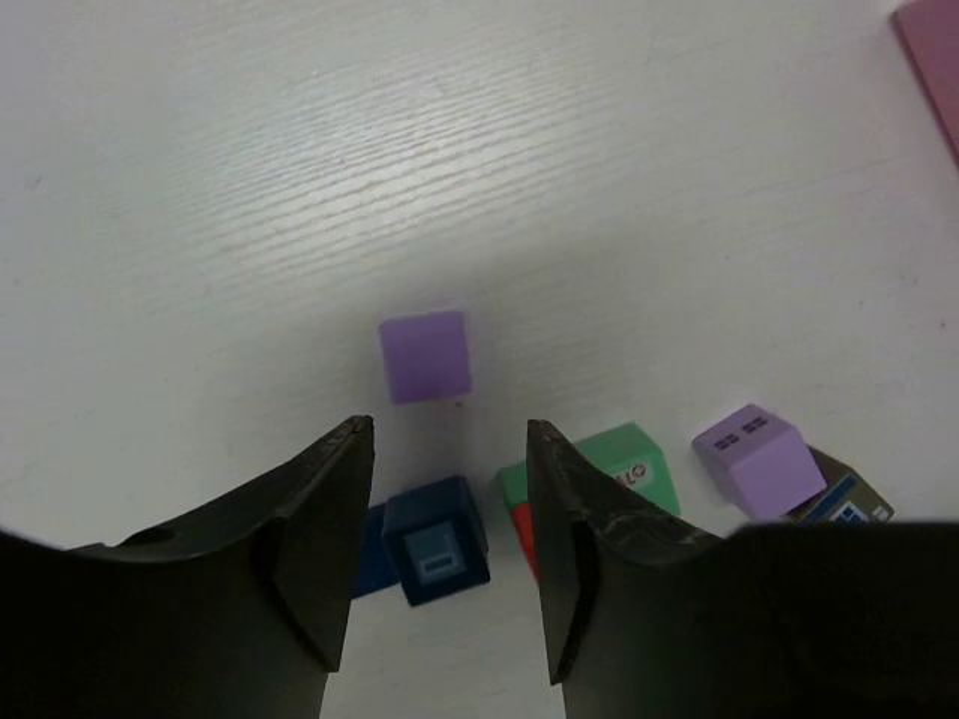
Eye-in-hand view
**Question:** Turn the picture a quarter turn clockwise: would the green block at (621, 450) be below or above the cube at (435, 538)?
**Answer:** below

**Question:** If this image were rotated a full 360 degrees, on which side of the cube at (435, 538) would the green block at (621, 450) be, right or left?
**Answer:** right

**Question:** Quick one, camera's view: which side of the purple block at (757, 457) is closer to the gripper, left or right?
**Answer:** left

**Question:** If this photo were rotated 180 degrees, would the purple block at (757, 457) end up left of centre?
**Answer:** yes

